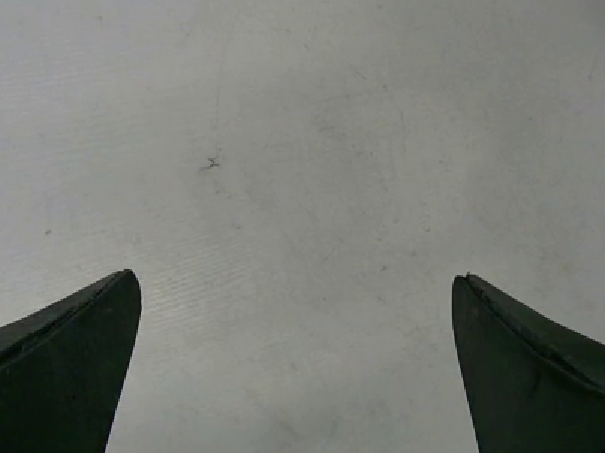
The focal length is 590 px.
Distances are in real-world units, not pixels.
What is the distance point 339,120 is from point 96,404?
0.313m

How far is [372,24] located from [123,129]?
195mm

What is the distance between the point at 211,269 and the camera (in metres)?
0.368

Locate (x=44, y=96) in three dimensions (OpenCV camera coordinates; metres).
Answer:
(-0.162, -0.082, 0.372)

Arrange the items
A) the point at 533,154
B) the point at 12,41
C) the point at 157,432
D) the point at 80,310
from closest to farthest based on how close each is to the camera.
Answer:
the point at 80,310 → the point at 157,432 → the point at 12,41 → the point at 533,154

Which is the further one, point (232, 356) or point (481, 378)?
point (232, 356)

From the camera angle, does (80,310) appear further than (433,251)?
No

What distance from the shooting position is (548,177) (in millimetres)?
432

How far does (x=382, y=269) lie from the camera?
39.0cm

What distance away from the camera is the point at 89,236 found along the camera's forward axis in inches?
14.09

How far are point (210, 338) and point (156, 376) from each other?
0.037 m

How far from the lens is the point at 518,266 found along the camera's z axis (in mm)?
411

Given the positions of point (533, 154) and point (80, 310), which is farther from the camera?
point (533, 154)

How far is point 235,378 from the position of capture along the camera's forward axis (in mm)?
357

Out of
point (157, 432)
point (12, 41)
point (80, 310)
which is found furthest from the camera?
point (12, 41)

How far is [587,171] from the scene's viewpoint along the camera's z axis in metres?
0.440

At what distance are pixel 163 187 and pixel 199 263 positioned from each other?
0.054 metres

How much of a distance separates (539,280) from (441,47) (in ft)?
0.613

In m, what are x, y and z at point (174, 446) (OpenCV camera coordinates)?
(-0.073, 0.127, 0.342)

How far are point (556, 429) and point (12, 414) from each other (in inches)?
3.19

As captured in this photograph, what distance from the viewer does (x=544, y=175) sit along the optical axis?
0.432 meters

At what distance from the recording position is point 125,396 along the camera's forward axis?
34.3cm

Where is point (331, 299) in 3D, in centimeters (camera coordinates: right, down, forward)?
(1.9, 4.7, 37.9)
